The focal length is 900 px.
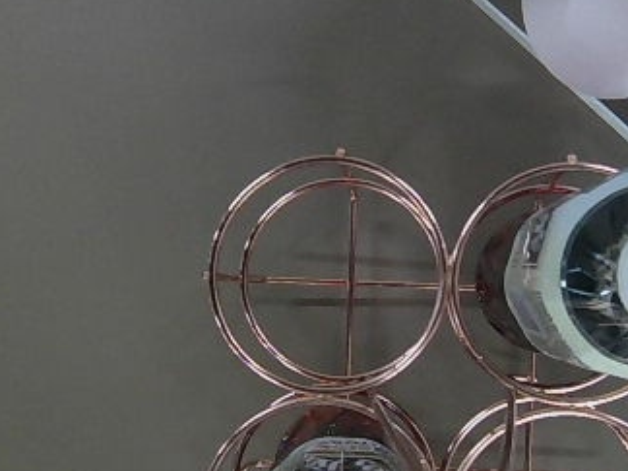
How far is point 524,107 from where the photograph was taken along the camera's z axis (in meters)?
0.44

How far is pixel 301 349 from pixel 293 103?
123mm

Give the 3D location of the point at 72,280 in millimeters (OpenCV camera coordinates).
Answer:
(-122, 23, 467)

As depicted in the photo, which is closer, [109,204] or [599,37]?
[599,37]

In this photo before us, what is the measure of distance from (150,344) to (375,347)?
0.372 feet

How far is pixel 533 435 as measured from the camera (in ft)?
1.40

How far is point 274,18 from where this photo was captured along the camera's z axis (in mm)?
460

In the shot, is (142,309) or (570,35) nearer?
(570,35)

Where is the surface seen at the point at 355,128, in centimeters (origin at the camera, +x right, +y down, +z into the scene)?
(2.1, -5.3, 45.1)

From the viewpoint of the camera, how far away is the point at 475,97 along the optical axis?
443 mm

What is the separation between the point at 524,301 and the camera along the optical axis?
290 millimetres

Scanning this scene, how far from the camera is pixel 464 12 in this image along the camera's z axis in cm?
44.6

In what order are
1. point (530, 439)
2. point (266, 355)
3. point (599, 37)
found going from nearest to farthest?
point (599, 37) → point (530, 439) → point (266, 355)

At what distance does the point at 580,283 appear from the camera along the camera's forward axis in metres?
0.25

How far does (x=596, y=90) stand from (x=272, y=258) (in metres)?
0.18

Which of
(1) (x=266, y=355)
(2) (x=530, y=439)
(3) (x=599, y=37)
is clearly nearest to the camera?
(3) (x=599, y=37)

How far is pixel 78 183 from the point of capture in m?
0.47

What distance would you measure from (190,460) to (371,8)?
0.24 m

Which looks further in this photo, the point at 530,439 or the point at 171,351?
the point at 171,351

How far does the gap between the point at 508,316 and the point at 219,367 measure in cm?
17.9

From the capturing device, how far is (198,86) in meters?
0.46

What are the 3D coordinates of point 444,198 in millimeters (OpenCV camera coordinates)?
(64, -18, 442)

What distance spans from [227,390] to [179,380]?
2.5 centimetres
